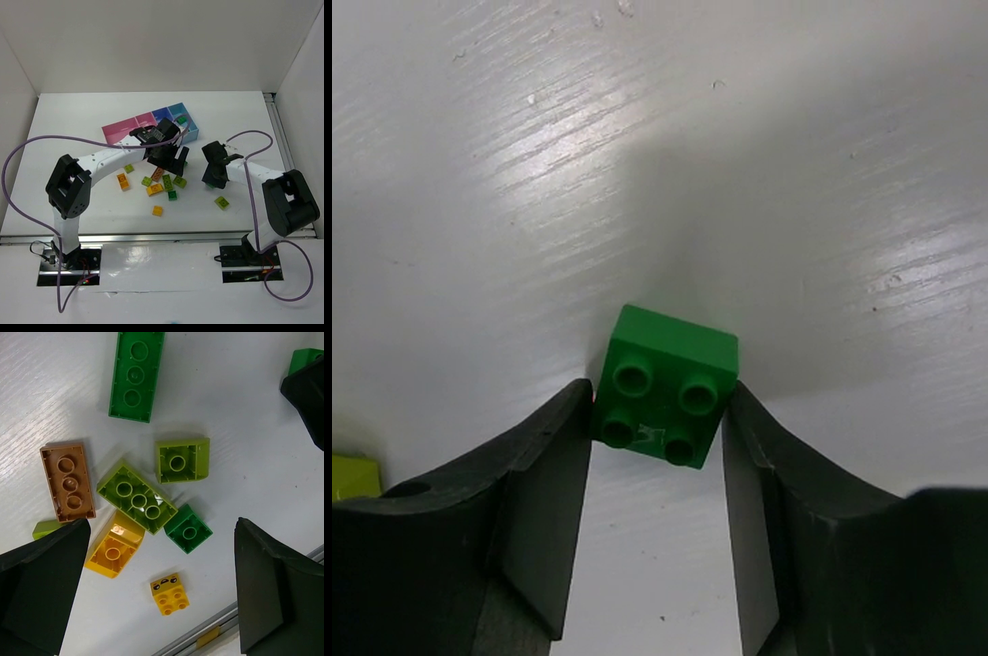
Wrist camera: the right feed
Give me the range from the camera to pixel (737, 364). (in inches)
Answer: 5.1
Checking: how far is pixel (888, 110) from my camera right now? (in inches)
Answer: 4.5
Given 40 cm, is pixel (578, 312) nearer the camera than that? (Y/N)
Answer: Y
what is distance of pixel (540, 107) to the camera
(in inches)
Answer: 4.8
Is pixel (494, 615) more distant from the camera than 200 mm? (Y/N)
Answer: N
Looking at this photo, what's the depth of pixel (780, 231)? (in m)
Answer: 0.128
